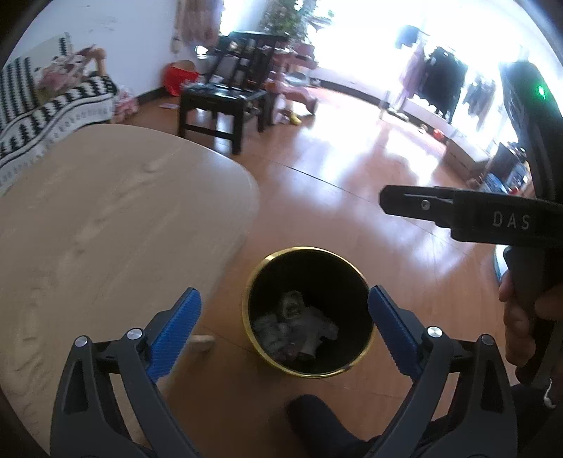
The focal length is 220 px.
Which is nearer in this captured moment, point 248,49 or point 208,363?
point 208,363

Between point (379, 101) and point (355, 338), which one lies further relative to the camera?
point (379, 101)

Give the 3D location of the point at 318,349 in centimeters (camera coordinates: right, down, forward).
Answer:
(9.2, 30.7, 48.8)

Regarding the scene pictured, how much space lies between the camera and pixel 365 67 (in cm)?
214.8

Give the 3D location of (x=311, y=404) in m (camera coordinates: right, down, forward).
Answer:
(0.067, 0.404, 0.376)

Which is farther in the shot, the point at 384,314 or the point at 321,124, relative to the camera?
the point at 321,124

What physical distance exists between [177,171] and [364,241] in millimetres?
739

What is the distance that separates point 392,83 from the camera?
1982 mm

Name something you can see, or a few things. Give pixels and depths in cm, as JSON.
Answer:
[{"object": "bin", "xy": [246, 310], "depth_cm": 32.2}]

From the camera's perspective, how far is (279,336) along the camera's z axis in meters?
0.48

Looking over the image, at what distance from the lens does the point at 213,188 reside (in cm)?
21.9

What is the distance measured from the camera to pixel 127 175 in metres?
0.21

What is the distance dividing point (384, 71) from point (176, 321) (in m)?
3.24

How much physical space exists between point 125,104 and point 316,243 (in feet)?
5.66

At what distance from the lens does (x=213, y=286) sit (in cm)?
15.5

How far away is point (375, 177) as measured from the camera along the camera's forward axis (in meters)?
1.14

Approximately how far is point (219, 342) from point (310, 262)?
12.79 inches

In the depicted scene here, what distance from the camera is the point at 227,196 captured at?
215 millimetres
